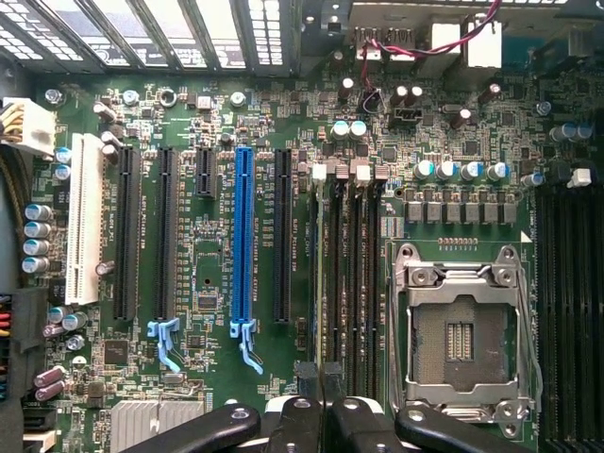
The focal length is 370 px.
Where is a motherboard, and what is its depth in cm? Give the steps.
Pixel: (246, 230)
Endpoints: (25, 261), (536, 257)
Size in pixels = √((536 - 25)² + (261 - 257)²) = 511 px
Actual size ≈ 27.3 cm
Distance = focal length × actual size / size in pixels = 370 × 27.3 / 511 = 19.8 cm
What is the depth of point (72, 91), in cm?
20.3
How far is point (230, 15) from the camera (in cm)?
15.3
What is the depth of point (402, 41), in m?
0.192
